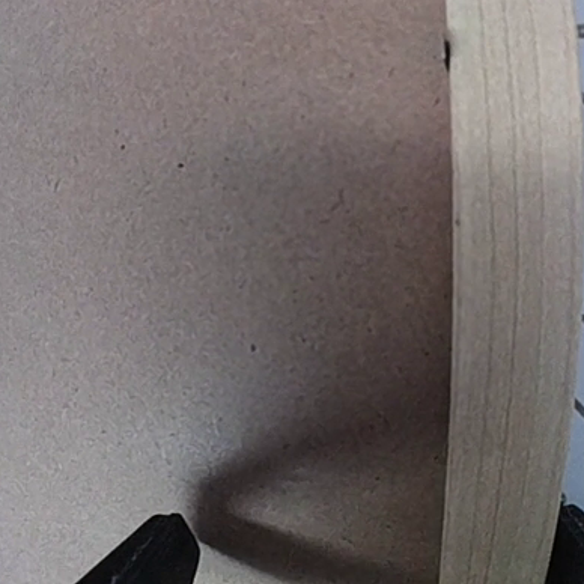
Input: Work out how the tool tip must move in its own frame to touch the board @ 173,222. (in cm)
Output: 3.9 cm left; 5.5 cm up; 3.5 cm forward
